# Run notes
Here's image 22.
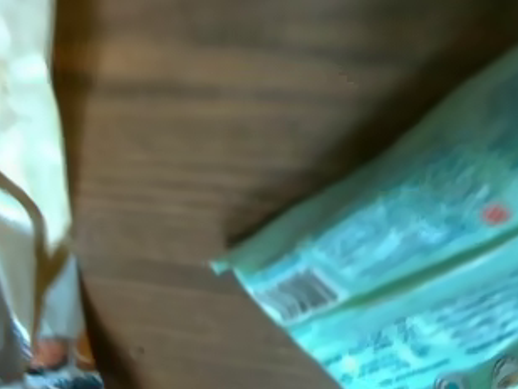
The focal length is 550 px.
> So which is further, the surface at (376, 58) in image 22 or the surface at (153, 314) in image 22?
surface at (153, 314) in image 22
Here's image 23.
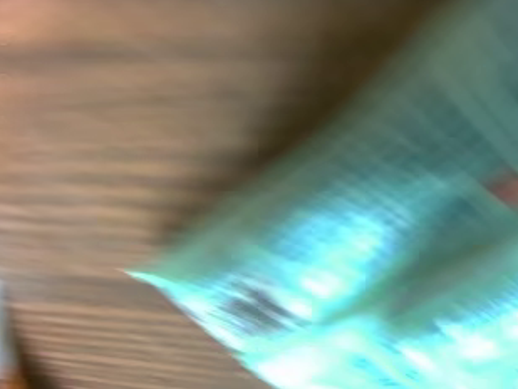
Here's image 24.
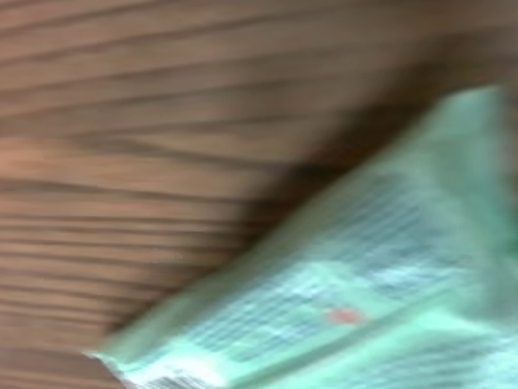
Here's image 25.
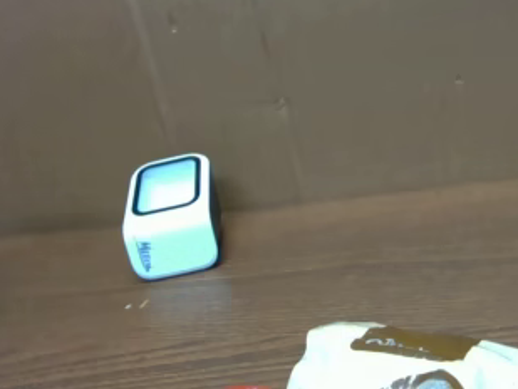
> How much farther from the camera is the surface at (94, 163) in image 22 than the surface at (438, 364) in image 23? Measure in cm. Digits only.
7.6
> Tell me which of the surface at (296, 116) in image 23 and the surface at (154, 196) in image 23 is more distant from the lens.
surface at (154, 196) in image 23
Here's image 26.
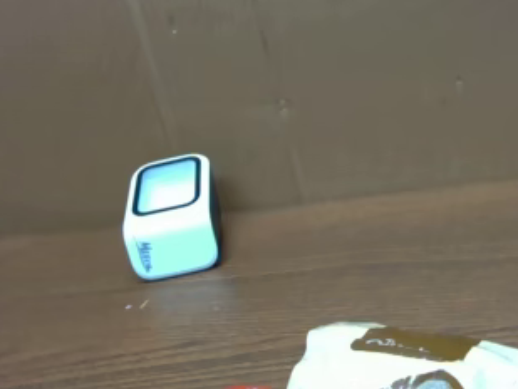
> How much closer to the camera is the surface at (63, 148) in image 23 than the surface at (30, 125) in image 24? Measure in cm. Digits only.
2.0
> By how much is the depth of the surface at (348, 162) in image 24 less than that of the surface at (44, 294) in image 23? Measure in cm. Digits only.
2.9
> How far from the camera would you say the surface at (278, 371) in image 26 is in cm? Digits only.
38.5
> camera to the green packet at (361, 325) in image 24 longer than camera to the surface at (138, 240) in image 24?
No.
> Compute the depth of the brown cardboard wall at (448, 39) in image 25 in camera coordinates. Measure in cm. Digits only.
53.4
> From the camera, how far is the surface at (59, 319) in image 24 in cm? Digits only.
17.5
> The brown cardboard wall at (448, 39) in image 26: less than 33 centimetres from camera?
No.
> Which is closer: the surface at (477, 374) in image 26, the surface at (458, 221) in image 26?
surface at (477, 374) in image 26
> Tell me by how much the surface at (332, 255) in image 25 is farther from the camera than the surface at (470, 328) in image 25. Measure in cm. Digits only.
14.5
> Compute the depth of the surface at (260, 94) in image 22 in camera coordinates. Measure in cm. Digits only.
14.1
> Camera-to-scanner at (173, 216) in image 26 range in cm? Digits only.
54.2
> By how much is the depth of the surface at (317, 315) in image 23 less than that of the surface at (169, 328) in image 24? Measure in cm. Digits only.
3.8
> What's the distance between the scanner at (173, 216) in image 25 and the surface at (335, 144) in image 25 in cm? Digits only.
20.1
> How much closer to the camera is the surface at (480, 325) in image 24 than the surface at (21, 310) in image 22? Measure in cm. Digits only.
7.7
